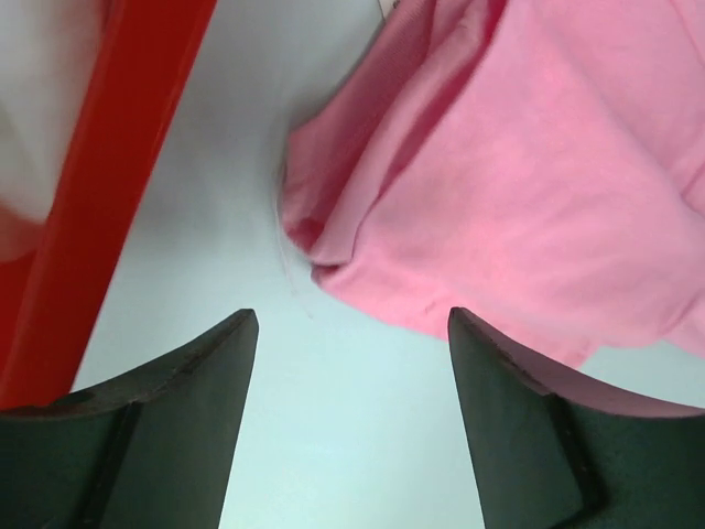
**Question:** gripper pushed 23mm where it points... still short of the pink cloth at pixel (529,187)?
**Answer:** yes

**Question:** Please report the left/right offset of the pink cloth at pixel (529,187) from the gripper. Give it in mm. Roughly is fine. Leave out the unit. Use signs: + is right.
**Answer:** 73

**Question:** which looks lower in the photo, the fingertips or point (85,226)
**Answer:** the fingertips

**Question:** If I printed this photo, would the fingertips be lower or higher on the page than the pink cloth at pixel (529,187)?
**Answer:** lower

